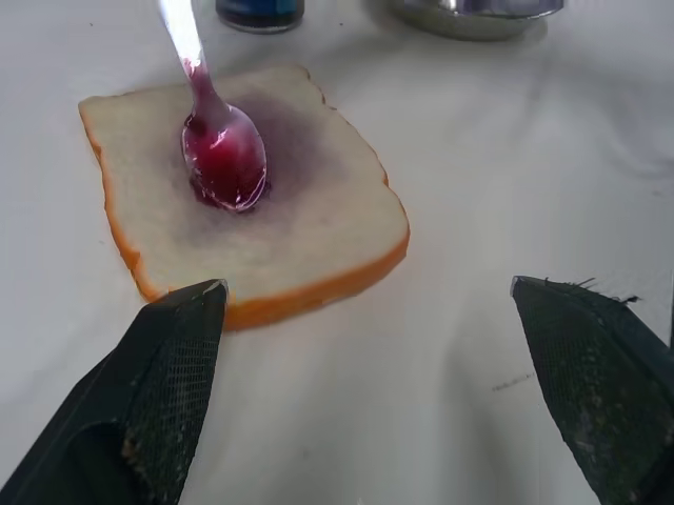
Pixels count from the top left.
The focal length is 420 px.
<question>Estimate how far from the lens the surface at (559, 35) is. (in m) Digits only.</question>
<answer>0.297</answer>
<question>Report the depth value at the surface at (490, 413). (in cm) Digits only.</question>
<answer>11.9</answer>
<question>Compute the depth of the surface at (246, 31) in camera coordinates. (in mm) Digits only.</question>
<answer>250</answer>
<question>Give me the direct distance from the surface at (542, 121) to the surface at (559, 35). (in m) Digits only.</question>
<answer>0.124</answer>
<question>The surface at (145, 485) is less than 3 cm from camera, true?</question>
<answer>No.</answer>
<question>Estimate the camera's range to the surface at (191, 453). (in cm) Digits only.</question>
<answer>7.7</answer>
